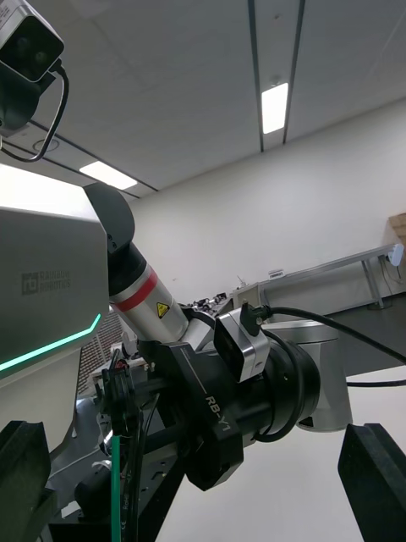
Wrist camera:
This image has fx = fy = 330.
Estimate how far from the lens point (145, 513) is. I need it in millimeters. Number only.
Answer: 1612
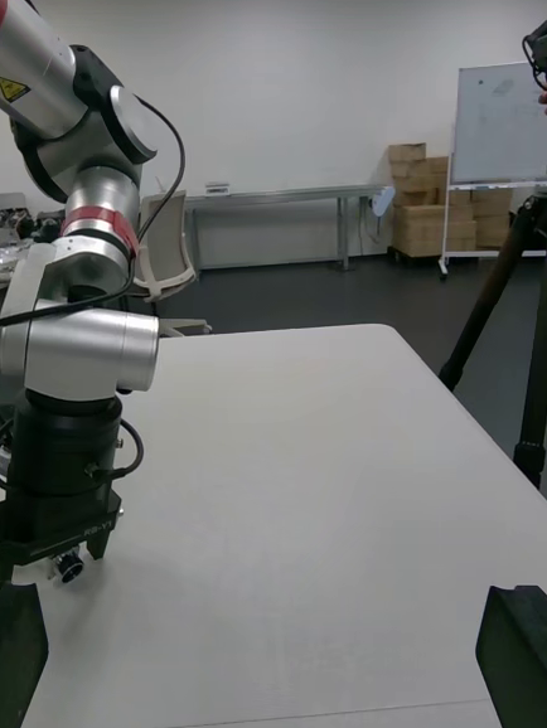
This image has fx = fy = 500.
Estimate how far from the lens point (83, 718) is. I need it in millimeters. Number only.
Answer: 363
